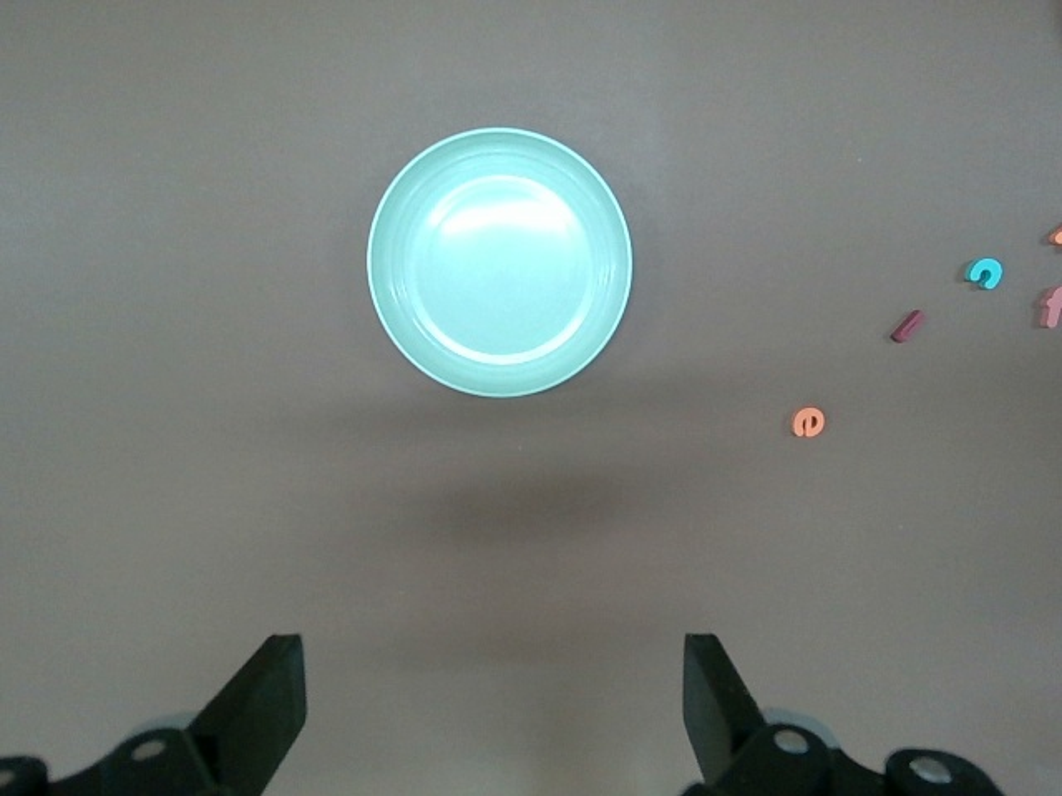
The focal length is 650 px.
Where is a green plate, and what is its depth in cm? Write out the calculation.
Location: (500, 241)
Opposite edges: (499, 128), (499, 395)
Apparent span = 395 − 128 = 267 px
Actual span ≈ 19.6 cm
Depth = focal length × actual span / apparent span = 650 × 19.6 / 267 = 47.7 cm
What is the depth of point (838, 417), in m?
0.53
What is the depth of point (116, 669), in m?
0.57
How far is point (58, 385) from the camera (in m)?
0.52
